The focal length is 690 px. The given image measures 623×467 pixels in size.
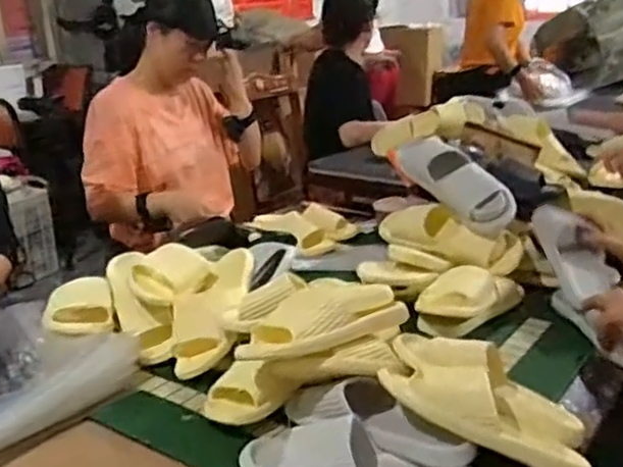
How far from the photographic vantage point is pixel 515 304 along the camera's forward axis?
138.2 cm

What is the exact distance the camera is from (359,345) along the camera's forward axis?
0.893m

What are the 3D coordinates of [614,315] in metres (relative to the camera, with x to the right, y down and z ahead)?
(0.471, 0.128, 1.061)

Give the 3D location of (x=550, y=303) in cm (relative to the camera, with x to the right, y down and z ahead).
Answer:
(46.8, 13.7, 134.0)

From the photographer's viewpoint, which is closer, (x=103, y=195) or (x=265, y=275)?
(x=265, y=275)

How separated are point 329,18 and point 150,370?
1.905 m

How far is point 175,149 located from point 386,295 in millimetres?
981

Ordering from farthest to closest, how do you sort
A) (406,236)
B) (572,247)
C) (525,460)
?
(406,236) → (572,247) → (525,460)

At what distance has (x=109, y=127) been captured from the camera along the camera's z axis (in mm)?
1702

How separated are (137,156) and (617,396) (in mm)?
1208

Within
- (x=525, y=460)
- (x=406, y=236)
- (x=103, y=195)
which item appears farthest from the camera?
(x=103, y=195)

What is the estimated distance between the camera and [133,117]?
68.94 inches

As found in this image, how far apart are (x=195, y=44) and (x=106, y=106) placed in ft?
0.970

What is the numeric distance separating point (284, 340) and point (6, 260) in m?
0.859

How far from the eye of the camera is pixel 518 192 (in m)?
1.536

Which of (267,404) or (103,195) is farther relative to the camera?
(103,195)

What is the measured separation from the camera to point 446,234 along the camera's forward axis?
57.02 inches

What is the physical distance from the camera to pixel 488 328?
4.457ft

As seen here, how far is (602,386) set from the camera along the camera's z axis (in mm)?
1166

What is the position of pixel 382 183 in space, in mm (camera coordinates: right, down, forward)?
(194, -137, 1860)

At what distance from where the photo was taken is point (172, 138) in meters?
1.801

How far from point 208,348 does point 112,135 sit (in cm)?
84.6

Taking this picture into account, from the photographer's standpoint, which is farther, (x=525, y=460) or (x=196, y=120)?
(x=196, y=120)
